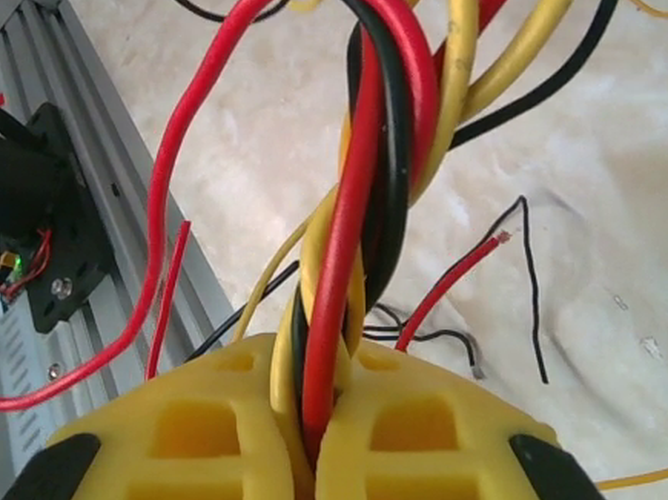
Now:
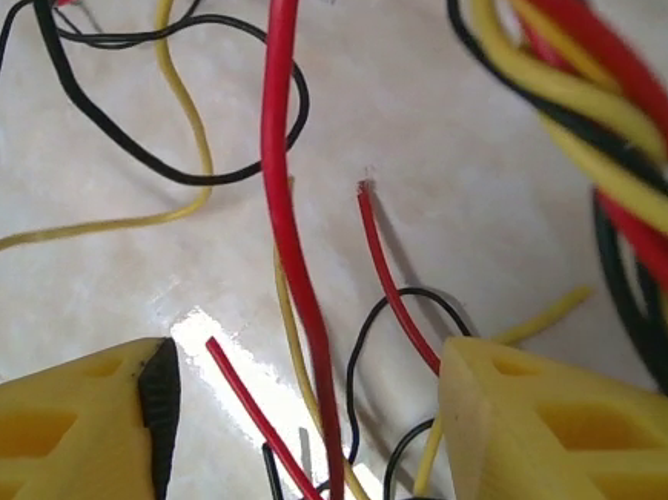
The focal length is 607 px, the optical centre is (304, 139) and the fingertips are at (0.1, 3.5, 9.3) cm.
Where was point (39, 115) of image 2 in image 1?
[261, 111]
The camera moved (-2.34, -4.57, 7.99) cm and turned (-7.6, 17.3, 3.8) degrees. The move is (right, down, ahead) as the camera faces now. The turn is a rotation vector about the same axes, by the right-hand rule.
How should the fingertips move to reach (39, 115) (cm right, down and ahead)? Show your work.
Match in image 1: (261, 111)
Lens distortion: small
Corrected for the turn = (261, 111) rotated by (7.6, -17.3, -3.8) degrees = (59, 33)
Disparity in y = 33 - 115 = -82 px
Pixels from centre = 33 - 139 = -106 px
Depth = (focal length * move down - pixels from centre * move ahead) / disparity = (607 * (-4.57) - (-106) * 7.99) / (-82) = (-2773.99 - (-846.94)) / (-82) = -1927.05 / (-82) = 23.5 cm
Right of the camera = (x - centre x) * depth / focal length = (39 - 304) * 23.5 / 607 = -10.3 cm
Down from the camera = (y - centre y) * depth / focal length = (115 - 139) * 23.5 / 607 = -0.9 cm
Offset = (right, down, depth) - fingertips = (-10.3, -0.9, 23.5) - (0.1, 3.5, 9.3) = (-10.4, -4.4, 14.2) cm
If I closed now, would that point be between the fingertips? no
